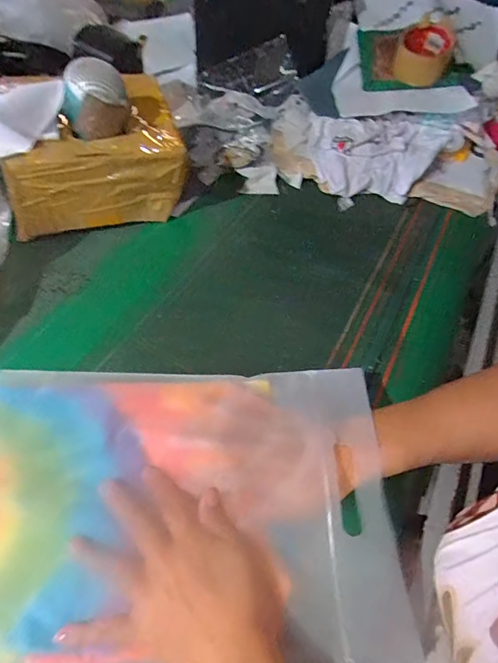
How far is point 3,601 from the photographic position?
0.291 metres

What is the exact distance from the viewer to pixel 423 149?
648 mm

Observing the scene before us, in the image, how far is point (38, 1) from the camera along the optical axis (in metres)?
0.787

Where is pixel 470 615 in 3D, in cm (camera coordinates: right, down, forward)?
(13.8, 17.7, 24.9)

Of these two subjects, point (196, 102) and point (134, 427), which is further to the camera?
point (196, 102)

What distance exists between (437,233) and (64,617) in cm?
68.6

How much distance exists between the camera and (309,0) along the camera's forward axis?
66.6 centimetres

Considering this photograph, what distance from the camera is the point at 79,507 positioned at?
32.3 centimetres

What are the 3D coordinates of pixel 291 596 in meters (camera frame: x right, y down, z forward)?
(0.031, 0.193, 0.291)

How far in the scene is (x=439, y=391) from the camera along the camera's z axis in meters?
0.369

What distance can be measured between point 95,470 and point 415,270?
560mm

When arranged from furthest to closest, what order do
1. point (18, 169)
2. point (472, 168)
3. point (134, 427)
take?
point (472, 168), point (18, 169), point (134, 427)

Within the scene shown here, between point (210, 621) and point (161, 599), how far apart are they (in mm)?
37

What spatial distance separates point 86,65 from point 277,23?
398 mm

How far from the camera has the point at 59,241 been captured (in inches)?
21.64

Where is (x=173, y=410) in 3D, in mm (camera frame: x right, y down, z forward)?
(-73, 76, 386)

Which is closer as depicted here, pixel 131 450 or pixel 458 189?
pixel 131 450

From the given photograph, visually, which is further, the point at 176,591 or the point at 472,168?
the point at 472,168

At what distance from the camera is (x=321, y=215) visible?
25.29 inches

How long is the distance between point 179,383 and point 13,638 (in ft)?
0.745

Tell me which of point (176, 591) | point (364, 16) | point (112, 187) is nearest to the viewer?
point (176, 591)

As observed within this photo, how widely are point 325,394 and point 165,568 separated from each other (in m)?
0.199

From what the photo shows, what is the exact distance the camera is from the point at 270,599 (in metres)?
0.277
